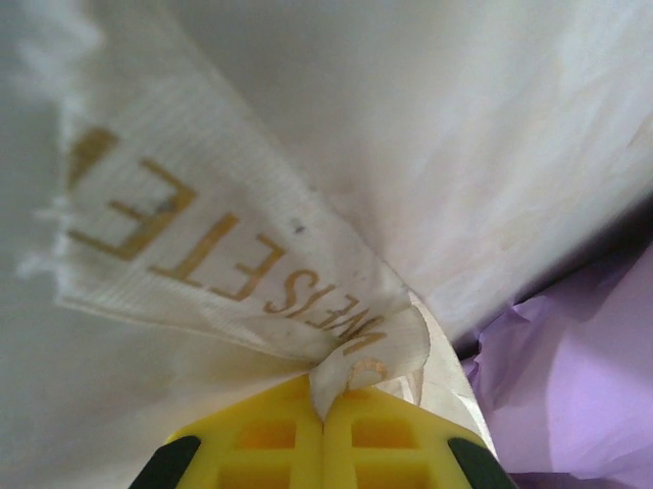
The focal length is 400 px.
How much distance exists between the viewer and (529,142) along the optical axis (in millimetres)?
62

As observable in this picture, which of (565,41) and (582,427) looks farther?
(582,427)

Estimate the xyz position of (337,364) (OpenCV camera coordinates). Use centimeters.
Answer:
(0.3, 2.2, 7.7)

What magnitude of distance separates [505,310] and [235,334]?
12.8cm

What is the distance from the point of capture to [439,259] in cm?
8.0

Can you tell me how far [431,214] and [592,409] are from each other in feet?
0.344

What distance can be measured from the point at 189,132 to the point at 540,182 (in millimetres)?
69

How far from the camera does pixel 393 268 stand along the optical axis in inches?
2.82

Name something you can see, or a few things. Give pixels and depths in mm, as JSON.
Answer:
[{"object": "paper", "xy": [571, 376], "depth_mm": 124}, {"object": "gold-lettered ribbon", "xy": [225, 255], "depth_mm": 47}]

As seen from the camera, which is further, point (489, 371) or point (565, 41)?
point (489, 371)

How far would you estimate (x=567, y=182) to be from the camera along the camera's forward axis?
0.085m

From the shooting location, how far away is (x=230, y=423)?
6.9 centimetres

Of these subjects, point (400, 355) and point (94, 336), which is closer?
point (94, 336)

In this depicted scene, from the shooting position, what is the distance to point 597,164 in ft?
0.281

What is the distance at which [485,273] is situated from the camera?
104 mm

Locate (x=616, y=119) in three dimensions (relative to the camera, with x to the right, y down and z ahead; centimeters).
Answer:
(5.5, -2.4, 7.3)

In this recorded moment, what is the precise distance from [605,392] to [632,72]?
101mm

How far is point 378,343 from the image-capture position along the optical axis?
0.079m
